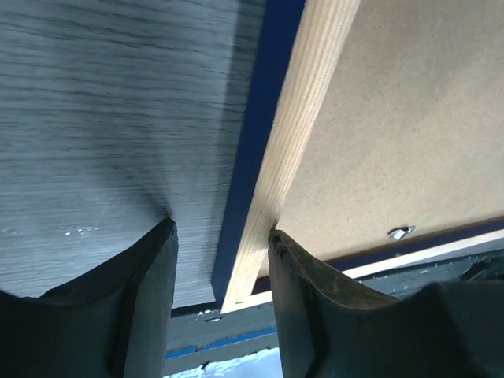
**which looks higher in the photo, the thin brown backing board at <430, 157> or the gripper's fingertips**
The thin brown backing board at <430, 157>

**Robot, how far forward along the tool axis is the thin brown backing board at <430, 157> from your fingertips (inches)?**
1.8 inches

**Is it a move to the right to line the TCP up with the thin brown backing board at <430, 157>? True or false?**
True

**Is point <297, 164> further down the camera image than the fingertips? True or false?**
False

